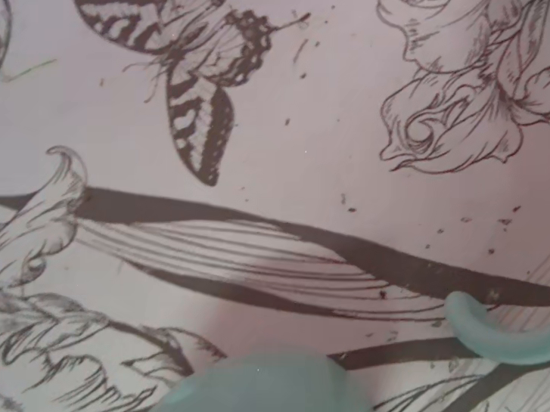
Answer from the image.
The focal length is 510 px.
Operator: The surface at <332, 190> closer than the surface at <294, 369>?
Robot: no
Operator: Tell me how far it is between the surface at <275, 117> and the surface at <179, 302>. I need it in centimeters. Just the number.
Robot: 6.6
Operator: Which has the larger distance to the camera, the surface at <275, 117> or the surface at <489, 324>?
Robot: surface at <275, 117>
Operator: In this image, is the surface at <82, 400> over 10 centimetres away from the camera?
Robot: yes
